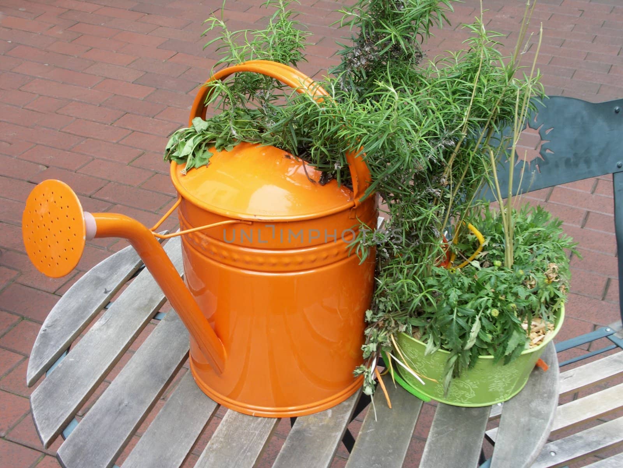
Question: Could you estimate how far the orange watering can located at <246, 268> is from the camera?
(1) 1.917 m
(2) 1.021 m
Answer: 2

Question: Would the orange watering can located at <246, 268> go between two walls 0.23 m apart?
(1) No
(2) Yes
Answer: 1

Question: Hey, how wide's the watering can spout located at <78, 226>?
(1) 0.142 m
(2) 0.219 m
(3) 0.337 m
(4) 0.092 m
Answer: 4

